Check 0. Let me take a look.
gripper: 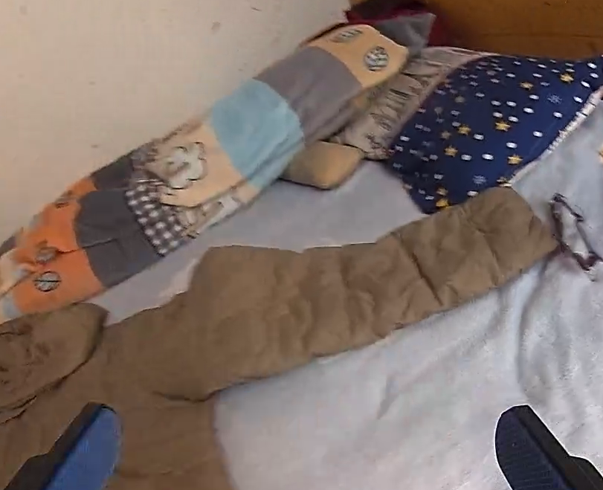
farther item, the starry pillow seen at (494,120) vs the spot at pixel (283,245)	the spot at pixel (283,245)
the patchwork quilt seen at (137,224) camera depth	76.5 centimetres
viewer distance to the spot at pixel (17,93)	100.7 centimetres
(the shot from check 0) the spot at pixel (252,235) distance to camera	71.3 centimetres
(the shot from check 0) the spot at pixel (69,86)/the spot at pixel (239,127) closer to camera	the spot at pixel (239,127)
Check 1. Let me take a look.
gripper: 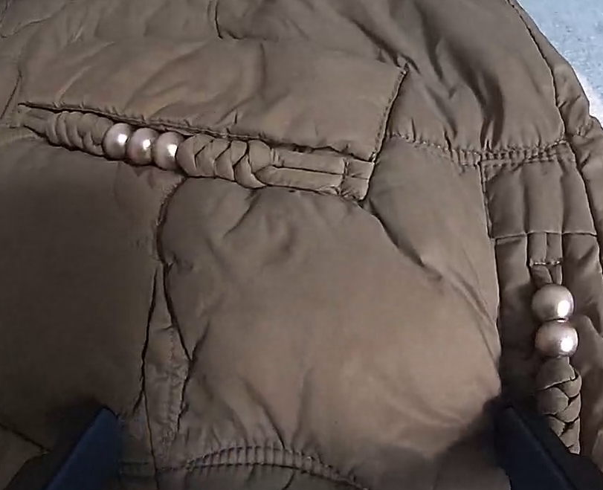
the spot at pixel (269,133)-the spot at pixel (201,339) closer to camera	the spot at pixel (201,339)
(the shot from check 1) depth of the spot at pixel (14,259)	11.7 centimetres
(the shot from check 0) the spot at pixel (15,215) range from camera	110.7 centimetres
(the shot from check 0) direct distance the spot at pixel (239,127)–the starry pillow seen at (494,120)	40.5 centimetres
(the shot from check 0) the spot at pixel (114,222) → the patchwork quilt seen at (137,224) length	4.6 centimetres
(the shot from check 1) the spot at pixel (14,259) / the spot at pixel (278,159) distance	8.4 centimetres
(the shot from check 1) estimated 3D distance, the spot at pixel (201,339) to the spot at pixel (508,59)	12.7 centimetres
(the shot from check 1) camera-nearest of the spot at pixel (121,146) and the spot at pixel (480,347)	the spot at pixel (480,347)
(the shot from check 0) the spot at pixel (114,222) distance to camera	76.3 centimetres
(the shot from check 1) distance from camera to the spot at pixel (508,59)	13.2 centimetres
